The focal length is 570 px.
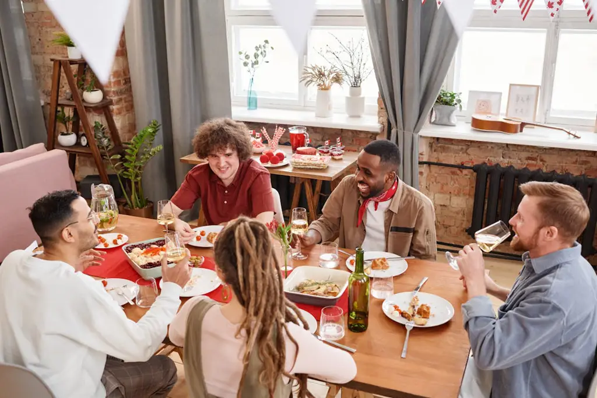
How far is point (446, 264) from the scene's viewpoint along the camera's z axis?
2.17m

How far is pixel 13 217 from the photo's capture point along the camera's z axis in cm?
349

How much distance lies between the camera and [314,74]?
13.9ft

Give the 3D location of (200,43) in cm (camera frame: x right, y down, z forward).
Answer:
(-73, -116, 426)

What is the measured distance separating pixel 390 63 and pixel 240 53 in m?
1.35

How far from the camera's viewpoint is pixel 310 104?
4535 mm

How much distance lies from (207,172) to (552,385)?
1.80m

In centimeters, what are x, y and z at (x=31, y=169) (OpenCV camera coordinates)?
(-169, -19, 362)

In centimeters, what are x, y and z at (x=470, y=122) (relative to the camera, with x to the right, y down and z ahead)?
(120, -53, 400)

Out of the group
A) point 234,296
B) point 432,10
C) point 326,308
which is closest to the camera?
point 234,296

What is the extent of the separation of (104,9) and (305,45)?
145 centimetres

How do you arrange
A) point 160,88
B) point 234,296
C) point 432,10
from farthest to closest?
point 160,88
point 432,10
point 234,296

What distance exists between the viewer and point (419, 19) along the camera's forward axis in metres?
3.59

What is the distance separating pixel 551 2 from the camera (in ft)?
11.5

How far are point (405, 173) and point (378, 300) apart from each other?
2040mm

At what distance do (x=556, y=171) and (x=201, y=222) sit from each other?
2.30m

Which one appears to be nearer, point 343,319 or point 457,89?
point 343,319

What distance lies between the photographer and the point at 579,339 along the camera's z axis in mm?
1549

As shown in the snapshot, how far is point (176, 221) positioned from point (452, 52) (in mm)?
2164

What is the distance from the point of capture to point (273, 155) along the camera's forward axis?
3.82m

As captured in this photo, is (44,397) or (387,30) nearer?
(44,397)

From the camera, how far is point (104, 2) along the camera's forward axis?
3.82 meters

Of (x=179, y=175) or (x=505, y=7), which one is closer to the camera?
(x=505, y=7)
